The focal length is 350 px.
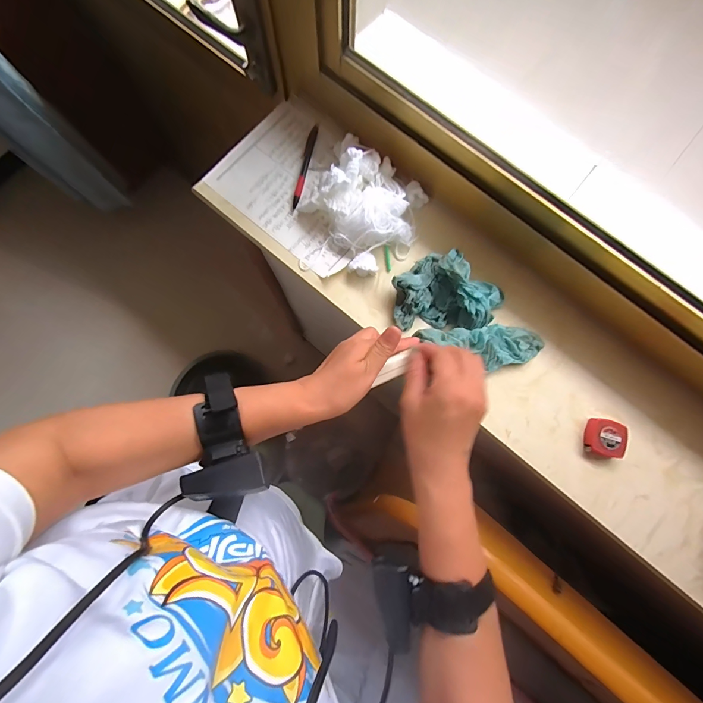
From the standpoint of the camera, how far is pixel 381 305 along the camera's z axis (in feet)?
1.640

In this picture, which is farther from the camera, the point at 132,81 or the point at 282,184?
the point at 132,81

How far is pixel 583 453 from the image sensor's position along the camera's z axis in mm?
469

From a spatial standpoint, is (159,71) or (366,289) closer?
(366,289)

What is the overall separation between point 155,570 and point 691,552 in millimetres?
626

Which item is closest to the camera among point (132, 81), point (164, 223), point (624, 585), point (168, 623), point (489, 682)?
point (168, 623)

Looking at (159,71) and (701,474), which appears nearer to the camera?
(701,474)

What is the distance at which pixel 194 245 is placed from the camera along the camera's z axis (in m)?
1.706

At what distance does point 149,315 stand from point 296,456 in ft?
3.665

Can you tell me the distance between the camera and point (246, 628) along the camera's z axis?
8.40 inches

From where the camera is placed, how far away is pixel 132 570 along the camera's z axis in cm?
19.6

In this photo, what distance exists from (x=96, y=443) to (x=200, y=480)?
0.083 m

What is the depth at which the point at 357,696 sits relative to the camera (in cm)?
81.4

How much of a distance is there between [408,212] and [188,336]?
1.680 metres

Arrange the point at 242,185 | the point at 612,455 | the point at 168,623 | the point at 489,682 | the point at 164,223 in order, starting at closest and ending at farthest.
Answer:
the point at 168,623, the point at 489,682, the point at 612,455, the point at 242,185, the point at 164,223

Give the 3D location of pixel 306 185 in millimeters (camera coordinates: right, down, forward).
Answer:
(-68, -251, 529)

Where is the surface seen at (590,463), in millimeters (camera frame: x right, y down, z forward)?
(319, 149, 467)

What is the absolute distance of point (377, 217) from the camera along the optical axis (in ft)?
1.552

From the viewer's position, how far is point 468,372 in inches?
12.45

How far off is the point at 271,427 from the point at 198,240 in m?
1.662

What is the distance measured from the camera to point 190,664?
0.169 metres

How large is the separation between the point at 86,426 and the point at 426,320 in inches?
15.60

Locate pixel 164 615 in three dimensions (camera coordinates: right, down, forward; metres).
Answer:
(-0.095, 0.134, 0.177)
